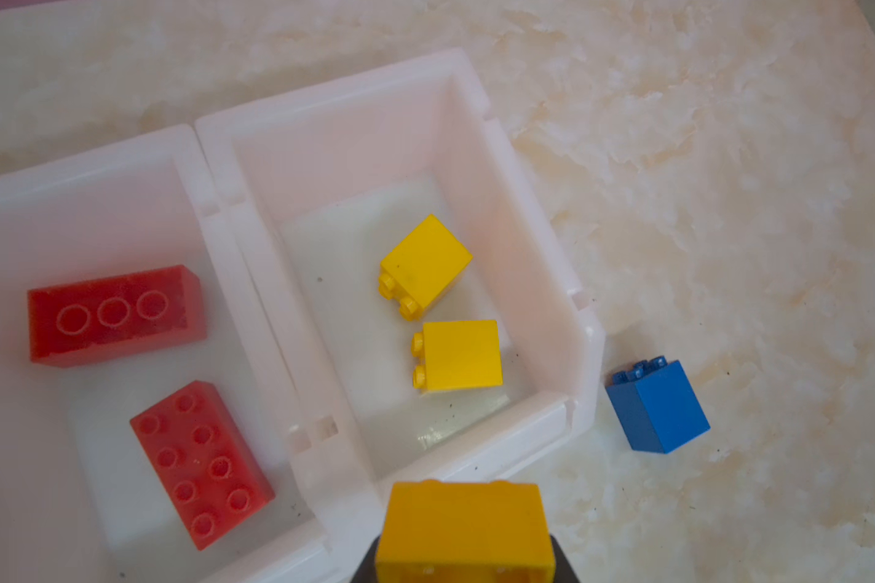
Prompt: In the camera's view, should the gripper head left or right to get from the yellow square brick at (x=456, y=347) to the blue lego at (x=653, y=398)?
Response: Right

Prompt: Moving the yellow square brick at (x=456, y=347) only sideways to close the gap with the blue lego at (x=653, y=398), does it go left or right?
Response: Right

